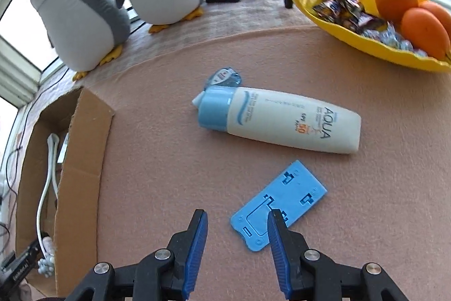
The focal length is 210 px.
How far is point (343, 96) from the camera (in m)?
0.184
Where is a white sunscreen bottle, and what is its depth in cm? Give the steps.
Position in the image: (290, 126)
Endpoints: (272, 144), (282, 91)
Size in pixels = sqrt((282 - 272)^2 + (144 - 91)^2) = 54 px
Real size: about 4.6 cm
Distance = focal length * real size / size in pixels = 210 * 4.6 / 54 = 17.9 cm
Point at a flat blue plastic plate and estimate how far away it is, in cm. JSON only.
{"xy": [280, 201], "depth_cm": 16.4}
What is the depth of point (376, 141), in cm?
16.3
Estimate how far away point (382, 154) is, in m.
0.159
